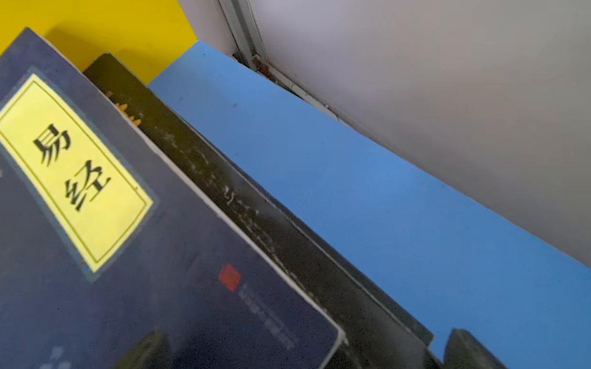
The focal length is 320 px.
(1) Depth of the spot at pixel 52,29 from the viewer in cm? Roughly is fine. Just the number.
Solution: 18
(2) Depth to the spot at pixel 338,83, please. Answer in cm. Roughly is fine. Just the number.
Solution: 36
(3) Does the camera see the spot at pixel 334,85 at a greater distance than the spot at pixel 52,91? True or false?
Solution: true
(4) How far is the spot at pixel 418,35 from me, looking through this camera in cm? Roughly is fine. Just the number.
Solution: 23
(5) Quick one: depth of the spot at pixel 406,110 in cm? Roughly is fine. Just the number.
Solution: 30
(6) Estimate how far from the lens the spot at pixel 103,293 is. Answer in cm. Roughly is fine. Just the number.
Solution: 11
